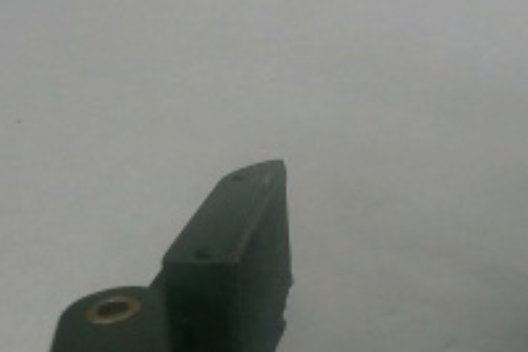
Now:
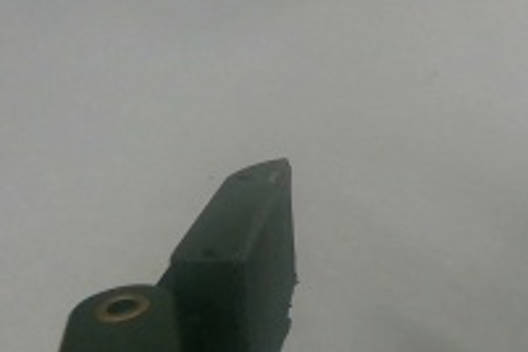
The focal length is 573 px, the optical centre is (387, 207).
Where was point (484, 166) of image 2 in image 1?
[311, 49]
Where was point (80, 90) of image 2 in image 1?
out of view
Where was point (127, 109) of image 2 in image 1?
out of view
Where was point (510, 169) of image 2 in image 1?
[339, 46]
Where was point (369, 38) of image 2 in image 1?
out of view
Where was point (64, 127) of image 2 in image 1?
out of view
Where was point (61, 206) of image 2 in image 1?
out of view
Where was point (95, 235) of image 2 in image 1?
out of view
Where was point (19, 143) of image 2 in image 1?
out of view
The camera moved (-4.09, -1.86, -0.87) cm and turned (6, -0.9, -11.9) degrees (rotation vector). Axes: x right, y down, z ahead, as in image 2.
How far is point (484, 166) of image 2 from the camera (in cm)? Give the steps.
Same point in image 1: (311, 49)
Lens distortion: small
Without the rotation = (311, 49) rotated by (-6, 0.9, 11.9) degrees = (349, 101)
Parallax in x = 349 - 484 = -135 px
Pixels from centre = 349 - 387 = -38 px
Depth = (focal length * move right - pixels from centre * move ahead) / parallax = (573 * (-4.09) - (-38) * (-0.87)) / (-135) = (-2343.57 - 33.06) / (-135) = -2376.63 / (-135) = 17.6 cm
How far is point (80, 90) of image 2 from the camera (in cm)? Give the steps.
Same point in image 1: out of view, so can't triangulate
Depth by eye: about 18.8 cm
